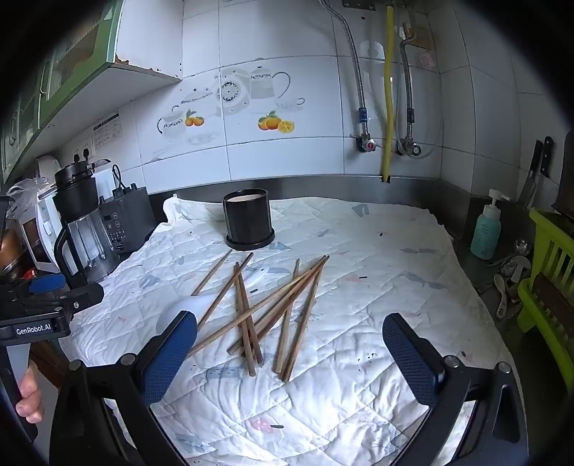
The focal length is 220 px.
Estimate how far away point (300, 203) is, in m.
0.59
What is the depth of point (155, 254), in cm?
47.0
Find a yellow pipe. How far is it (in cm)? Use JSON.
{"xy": [385, 165], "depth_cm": 54.2}
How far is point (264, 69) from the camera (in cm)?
44.8
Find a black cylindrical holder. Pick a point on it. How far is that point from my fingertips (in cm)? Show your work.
Where the fingertips would meet: at (290, 308), depth: about 12.9 cm
Black cylindrical holder: at (246, 208), depth: about 42.5 cm
Ahead = object depth - fingertip depth = 42.5 - 12.9 = 29.6 cm
Right of the fingertips: about -8.4 cm
Down from the fingertips: about -11.5 cm
Distance = sqrt(ahead^2 + right^2 + down^2) = sqrt(29.6^2 + (-8.4)^2 + (-11.5)^2) = 32.8 cm
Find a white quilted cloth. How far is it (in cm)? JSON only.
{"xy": [347, 408], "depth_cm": 17.4}
